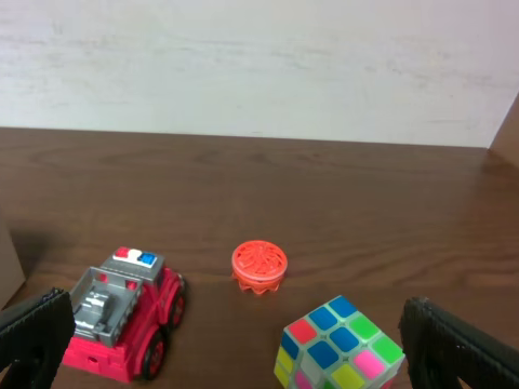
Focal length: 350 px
The round orange lattice toy at pixel (x=260, y=259): how wide?
A: 17.3 centimeters
B: 4.8 centimeters
C: 9.1 centimeters
B: 4.8 centimeters
Determine the distance from the colourful puzzle cube at pixel (x=338, y=354) to the round orange lattice toy at pixel (x=260, y=259).
A: 6.5 centimeters
B: 24.0 centimeters
C: 12.4 centimeters
C: 12.4 centimeters
